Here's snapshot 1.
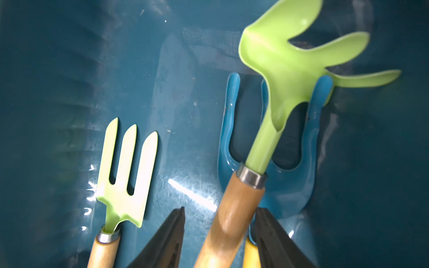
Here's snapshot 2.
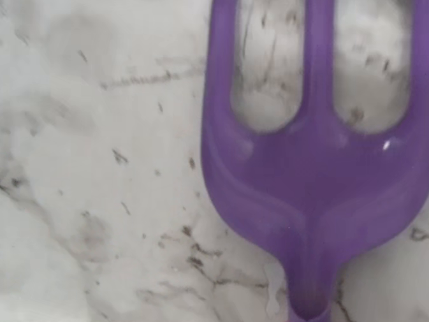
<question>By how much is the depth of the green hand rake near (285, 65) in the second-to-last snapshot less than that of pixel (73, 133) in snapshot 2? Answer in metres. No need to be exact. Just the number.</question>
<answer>0.07</answer>
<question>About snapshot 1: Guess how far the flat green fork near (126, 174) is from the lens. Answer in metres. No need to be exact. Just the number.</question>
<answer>0.15</answer>
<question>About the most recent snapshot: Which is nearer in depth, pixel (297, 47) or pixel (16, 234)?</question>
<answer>pixel (297, 47)</answer>
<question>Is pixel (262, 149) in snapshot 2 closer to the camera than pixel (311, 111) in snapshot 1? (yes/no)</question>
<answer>no</answer>
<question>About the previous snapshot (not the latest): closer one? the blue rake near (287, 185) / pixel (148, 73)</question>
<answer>blue rake near (287, 185)</answer>
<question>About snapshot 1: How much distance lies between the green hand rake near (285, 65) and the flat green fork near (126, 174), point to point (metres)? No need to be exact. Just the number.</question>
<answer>0.16</answer>
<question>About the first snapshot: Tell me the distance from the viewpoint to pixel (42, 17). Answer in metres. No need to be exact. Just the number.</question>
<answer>0.11</answer>
